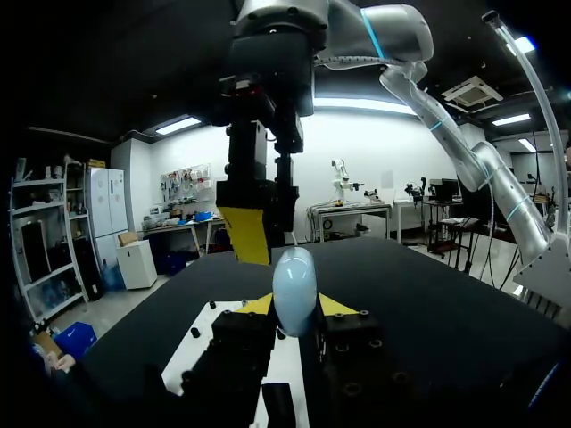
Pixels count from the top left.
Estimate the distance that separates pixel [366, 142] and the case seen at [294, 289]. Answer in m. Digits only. 3.43
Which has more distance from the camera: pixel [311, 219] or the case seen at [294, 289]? pixel [311, 219]
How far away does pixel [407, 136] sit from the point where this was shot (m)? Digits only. 2.93
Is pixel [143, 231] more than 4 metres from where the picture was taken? Nope.
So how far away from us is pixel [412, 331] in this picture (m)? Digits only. 0.18
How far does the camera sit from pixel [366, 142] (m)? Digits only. 2.94
